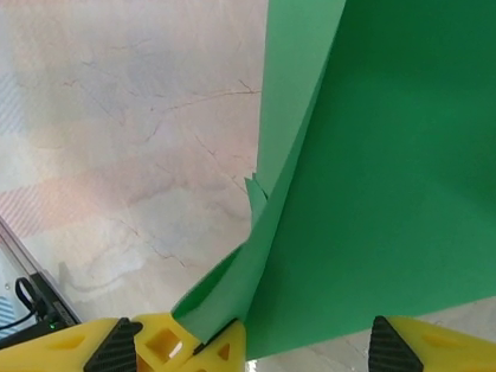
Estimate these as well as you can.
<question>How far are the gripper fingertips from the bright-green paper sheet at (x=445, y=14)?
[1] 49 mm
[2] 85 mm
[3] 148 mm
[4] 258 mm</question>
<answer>[2]</answer>
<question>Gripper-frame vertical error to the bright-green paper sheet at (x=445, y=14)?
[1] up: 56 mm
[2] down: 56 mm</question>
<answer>[1]</answer>
